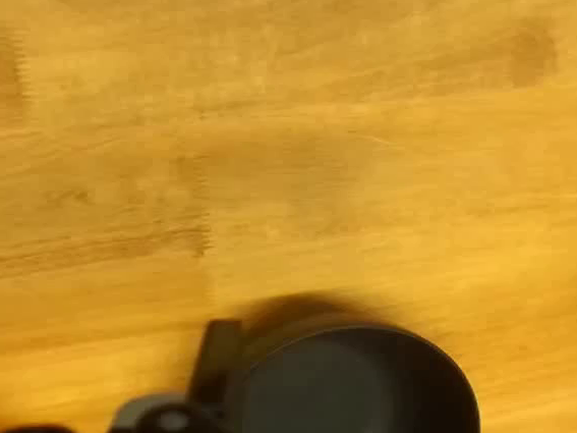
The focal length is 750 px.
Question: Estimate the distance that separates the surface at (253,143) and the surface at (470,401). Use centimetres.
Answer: About 19.7 centimetres.

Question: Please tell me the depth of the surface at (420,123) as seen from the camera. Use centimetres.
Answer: About 43.0 centimetres.

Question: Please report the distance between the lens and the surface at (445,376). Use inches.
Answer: About 17.0 inches.

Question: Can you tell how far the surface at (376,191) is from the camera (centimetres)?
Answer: About 43.5 centimetres.

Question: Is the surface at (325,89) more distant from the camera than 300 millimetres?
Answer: Yes.

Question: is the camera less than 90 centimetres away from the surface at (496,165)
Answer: Yes.

